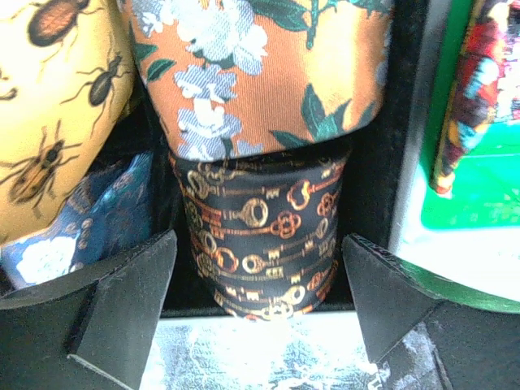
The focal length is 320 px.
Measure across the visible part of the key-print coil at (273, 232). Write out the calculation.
Physical size ~ 6.0 cm
Endpoints: (191, 240), (336, 226)
Apparent size = sqrt((336 - 191)**2 + (240 - 226)**2) = 146 px
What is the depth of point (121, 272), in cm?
9.4
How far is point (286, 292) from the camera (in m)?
0.130
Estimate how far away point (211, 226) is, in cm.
11.5
